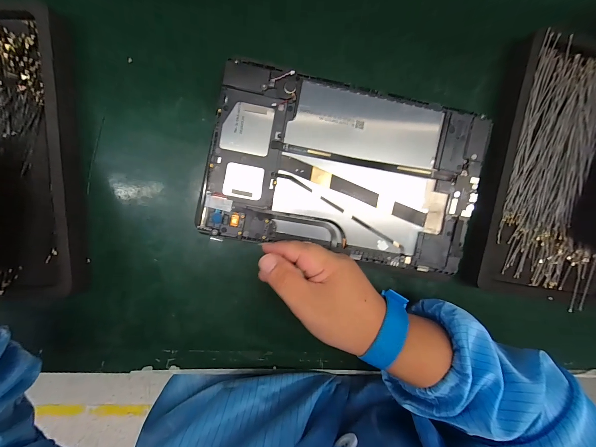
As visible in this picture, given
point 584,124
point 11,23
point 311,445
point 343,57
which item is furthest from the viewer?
point 343,57

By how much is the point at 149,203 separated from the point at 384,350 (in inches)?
9.38

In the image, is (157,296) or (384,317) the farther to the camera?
(157,296)

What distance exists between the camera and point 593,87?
245mm

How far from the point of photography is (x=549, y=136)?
25.0cm

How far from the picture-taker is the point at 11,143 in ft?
0.695

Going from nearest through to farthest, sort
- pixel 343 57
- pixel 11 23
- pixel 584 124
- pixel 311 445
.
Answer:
1. pixel 311 445
2. pixel 11 23
3. pixel 584 124
4. pixel 343 57

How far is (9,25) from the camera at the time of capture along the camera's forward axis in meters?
0.204

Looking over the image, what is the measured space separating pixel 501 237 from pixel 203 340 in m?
0.318

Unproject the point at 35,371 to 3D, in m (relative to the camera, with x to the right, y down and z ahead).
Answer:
(-0.203, 0.115, 0.197)

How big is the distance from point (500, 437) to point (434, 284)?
125 millimetres

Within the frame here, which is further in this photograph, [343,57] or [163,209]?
[343,57]

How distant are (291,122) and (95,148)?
18.1cm

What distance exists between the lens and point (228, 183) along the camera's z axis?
22.2cm

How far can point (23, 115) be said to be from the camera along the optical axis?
213mm

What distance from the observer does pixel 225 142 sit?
0.217 meters

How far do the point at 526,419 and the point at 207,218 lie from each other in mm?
266

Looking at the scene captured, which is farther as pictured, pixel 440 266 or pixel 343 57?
pixel 343 57

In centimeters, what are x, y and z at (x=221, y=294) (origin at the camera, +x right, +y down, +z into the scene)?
(-7.8, 7.2, 26.0)

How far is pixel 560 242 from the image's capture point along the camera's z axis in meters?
0.249

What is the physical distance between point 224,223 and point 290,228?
59 millimetres

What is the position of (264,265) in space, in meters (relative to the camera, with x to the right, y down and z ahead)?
(-0.026, 0.032, 0.197)

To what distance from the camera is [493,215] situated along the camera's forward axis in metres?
0.246
